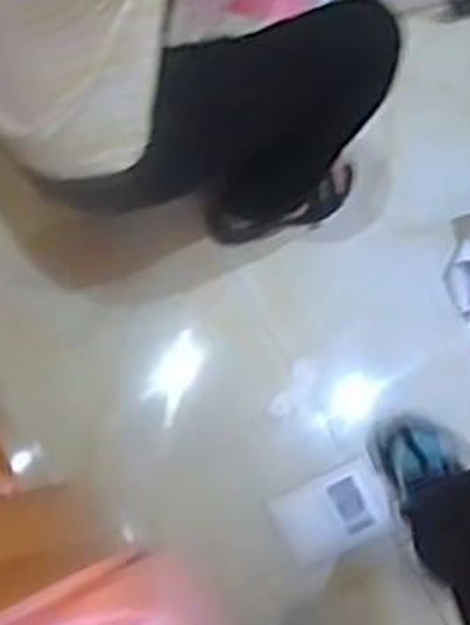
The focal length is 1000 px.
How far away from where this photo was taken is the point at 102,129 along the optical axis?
1155 mm

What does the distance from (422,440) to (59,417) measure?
56.0 cm

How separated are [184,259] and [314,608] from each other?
0.570 m

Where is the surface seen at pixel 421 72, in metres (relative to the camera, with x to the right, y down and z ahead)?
(0.298, -0.386, 1.654)

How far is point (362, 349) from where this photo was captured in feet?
5.124

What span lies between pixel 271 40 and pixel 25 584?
2.942ft

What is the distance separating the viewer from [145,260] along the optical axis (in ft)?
5.146

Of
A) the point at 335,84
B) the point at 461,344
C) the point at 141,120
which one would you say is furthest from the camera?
the point at 461,344

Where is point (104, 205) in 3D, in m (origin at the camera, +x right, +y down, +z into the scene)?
(-0.202, -0.164, 1.542)

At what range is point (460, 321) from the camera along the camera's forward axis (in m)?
1.553

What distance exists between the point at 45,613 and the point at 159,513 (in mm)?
535

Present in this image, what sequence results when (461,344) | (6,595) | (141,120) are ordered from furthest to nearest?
(461,344), (141,120), (6,595)

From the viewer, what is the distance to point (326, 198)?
1.552m

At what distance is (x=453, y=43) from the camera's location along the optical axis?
5.376 feet

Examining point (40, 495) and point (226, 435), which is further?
point (226, 435)

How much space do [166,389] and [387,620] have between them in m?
0.481

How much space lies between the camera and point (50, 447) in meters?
1.570

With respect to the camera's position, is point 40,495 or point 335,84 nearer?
point 40,495

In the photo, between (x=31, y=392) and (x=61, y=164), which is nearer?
(x=61, y=164)

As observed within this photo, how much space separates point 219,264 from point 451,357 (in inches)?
14.97

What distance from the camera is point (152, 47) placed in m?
1.171

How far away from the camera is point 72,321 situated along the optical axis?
1.570m

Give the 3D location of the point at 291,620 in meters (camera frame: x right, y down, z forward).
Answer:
(0.085, 0.473, 1.533)
